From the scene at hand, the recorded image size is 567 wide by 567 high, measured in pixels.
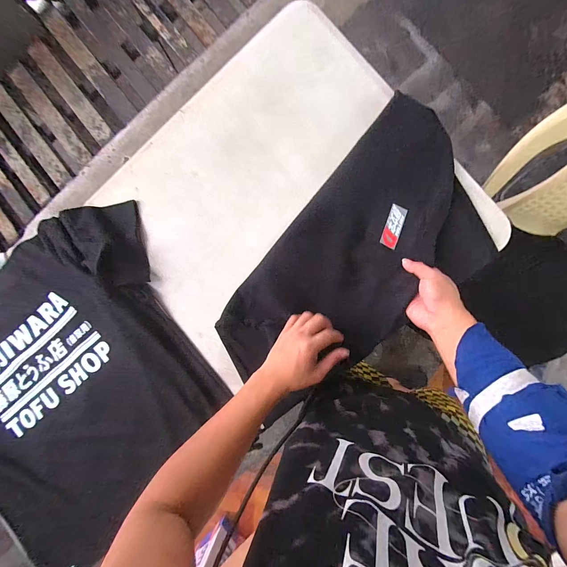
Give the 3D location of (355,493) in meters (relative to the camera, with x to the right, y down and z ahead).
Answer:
(0.063, 0.183, 0.237)

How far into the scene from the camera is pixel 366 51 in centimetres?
133.3

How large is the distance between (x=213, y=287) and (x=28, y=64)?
189.4 cm

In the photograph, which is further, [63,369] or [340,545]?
[63,369]

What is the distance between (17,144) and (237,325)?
6.176 feet

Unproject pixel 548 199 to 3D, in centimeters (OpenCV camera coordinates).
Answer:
(65.0, -20.5, 66.9)

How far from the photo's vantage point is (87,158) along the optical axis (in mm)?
1518

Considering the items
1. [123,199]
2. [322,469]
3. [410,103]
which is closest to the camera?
[322,469]

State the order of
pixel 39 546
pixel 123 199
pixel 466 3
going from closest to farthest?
pixel 123 199 < pixel 39 546 < pixel 466 3

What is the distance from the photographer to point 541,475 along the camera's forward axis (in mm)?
244

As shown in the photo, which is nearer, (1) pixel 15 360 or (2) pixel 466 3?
(1) pixel 15 360

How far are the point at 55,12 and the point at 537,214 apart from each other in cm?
242.6

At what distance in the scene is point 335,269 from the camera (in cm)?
50.7

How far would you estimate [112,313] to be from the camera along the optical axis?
1.857 feet

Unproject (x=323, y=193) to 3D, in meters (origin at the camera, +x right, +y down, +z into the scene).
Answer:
(0.072, -0.162, 0.491)

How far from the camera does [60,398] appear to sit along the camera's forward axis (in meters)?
0.608

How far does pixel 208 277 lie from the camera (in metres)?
0.556

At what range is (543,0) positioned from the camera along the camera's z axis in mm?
1222

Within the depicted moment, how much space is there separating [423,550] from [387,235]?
1.354 ft

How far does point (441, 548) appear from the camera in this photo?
21.0 cm

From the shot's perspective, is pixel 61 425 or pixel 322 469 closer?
pixel 322 469

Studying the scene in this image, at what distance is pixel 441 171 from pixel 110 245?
644 millimetres

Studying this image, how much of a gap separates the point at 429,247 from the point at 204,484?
483 mm
